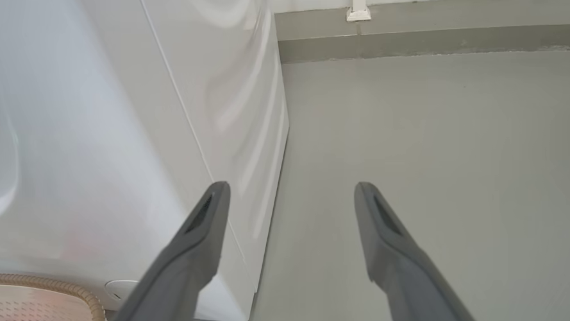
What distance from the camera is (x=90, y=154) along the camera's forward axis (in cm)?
21.1

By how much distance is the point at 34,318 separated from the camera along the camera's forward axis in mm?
416

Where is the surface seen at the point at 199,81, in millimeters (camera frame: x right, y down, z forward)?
(-74, -67, 272)

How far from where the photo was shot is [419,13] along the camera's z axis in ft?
3.373

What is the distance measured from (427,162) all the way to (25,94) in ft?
2.030

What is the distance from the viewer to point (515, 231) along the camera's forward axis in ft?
1.593

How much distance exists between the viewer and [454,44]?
0.921 m

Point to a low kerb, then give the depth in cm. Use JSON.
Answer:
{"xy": [481, 34], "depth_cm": 89.5}

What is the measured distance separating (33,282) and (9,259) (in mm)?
40

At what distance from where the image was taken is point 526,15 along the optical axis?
0.916 metres

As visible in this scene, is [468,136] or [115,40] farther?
[468,136]

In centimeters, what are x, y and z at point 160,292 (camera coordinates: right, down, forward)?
(-2.7, 2.8, 6.6)

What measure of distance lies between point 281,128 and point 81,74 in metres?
0.493

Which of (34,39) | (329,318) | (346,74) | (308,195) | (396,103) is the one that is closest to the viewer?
(34,39)

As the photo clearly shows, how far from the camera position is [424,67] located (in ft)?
2.960

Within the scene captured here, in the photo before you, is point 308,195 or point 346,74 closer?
point 308,195

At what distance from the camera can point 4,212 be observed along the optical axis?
0.280 meters

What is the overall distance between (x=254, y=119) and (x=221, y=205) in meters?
0.358
